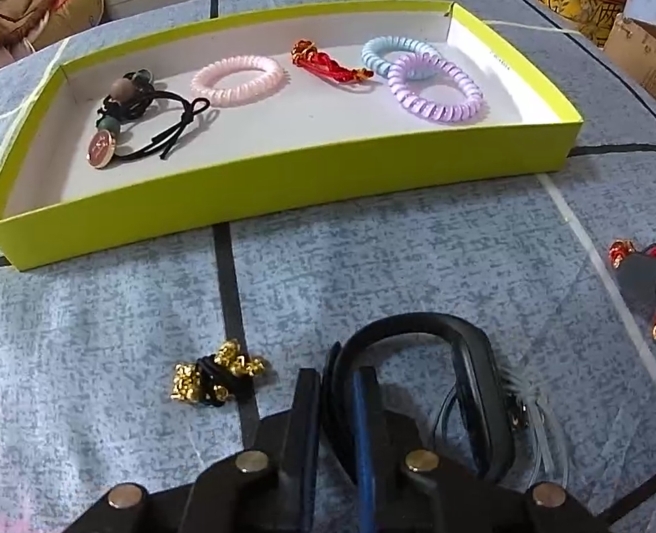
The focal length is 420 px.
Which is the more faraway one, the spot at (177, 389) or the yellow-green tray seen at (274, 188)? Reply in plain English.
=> When the spot at (177, 389) and the yellow-green tray seen at (274, 188) are compared by camera distance, the farther is the yellow-green tray seen at (274, 188).
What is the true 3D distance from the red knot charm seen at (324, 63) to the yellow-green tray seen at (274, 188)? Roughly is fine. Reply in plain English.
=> The Euclidean distance from the red knot charm seen at (324, 63) to the yellow-green tray seen at (274, 188) measures 109 mm.
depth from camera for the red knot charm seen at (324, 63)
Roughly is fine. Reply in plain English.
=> The picture puts the red knot charm seen at (324, 63) at a depth of 219 mm.
